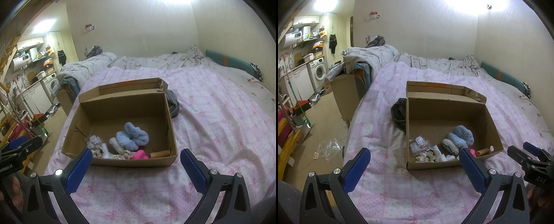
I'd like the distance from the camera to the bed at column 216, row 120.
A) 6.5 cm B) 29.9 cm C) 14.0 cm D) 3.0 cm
B)
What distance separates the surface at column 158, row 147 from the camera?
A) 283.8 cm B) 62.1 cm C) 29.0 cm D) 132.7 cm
C)
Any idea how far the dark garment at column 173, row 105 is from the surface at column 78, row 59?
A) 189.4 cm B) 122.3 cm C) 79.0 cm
A)
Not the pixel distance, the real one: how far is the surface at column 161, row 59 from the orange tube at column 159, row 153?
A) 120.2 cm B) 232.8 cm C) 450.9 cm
A)
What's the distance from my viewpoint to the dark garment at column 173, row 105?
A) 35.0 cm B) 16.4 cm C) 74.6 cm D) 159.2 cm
A)
